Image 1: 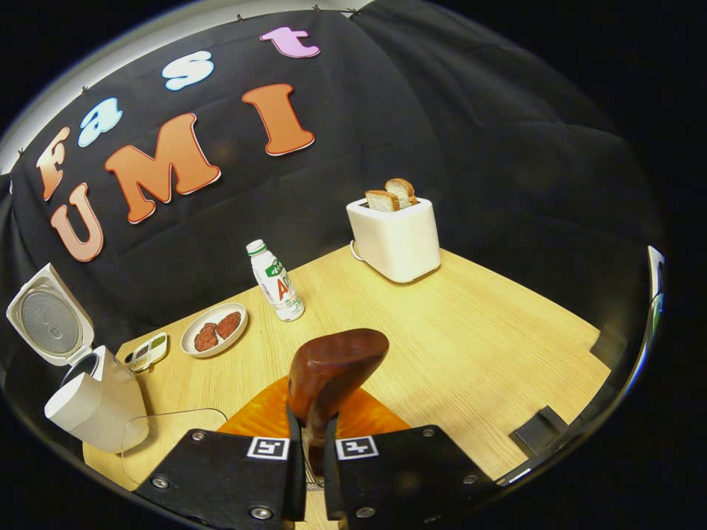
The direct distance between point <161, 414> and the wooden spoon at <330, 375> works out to 19.4 inches.
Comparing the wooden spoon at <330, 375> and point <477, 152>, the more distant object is point <477, 152>.
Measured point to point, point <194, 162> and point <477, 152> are 37.7 inches apart.
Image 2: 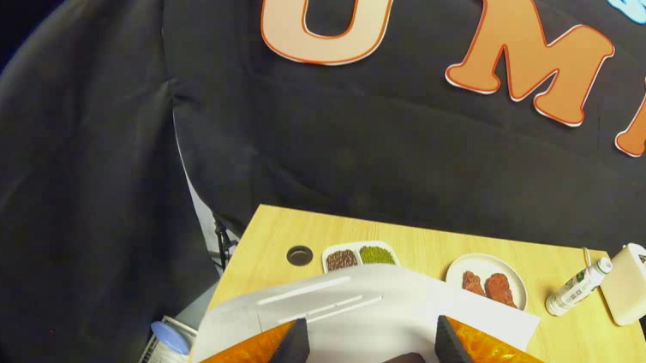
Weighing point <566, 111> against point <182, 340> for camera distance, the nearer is point <566, 111>.
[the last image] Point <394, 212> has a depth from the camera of 28.5 inches.
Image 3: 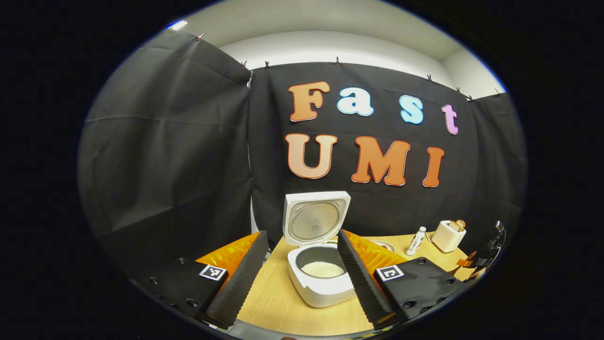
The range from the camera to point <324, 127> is 35.4 inches.
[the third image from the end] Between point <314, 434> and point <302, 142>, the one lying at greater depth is point <302, 142>.
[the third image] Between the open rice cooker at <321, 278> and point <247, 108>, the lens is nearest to the open rice cooker at <321, 278>.
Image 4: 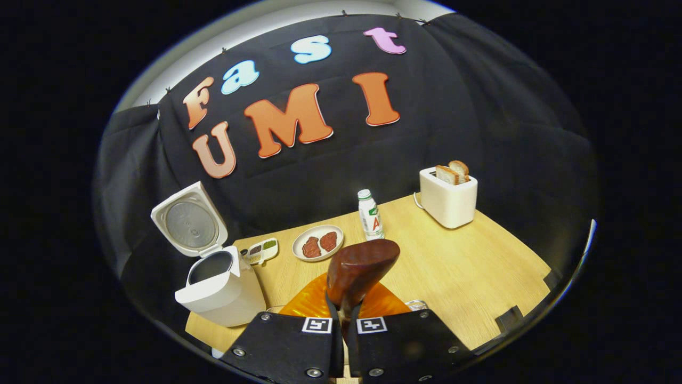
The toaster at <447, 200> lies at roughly 16.6 inches from the camera.
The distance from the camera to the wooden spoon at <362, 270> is 2.7 inches.
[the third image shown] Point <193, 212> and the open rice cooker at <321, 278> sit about 25.3 inches from each other.
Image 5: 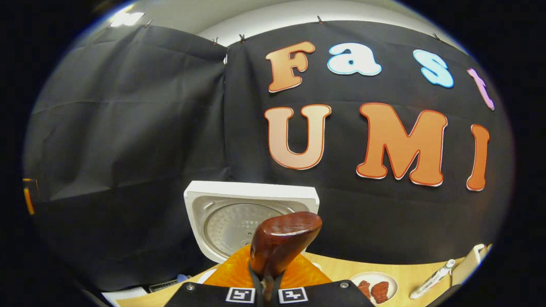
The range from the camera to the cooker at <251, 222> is 9.4 inches.
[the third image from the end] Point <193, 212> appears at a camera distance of 22.3 inches.
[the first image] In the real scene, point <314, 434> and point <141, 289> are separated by 36.6 inches, point to point.
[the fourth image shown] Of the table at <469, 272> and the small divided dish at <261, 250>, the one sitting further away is the small divided dish.
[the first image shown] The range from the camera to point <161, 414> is 9.7 inches.
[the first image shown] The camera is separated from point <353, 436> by 2.8 inches.
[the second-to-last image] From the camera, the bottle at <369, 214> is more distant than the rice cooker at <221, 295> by 10.7 inches.
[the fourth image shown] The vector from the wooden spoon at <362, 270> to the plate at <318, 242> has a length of 22.8 inches.
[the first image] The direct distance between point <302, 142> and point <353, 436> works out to 31.6 inches.
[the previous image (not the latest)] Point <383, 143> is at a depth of 29.5 inches.
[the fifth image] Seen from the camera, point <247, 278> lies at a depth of 2.6 inches.
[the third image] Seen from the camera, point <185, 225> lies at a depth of 19.9 inches.
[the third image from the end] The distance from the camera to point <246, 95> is 37.6 inches.
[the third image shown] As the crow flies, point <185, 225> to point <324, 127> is 39.0 inches.
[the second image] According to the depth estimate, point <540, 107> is 16.7 inches from the camera.
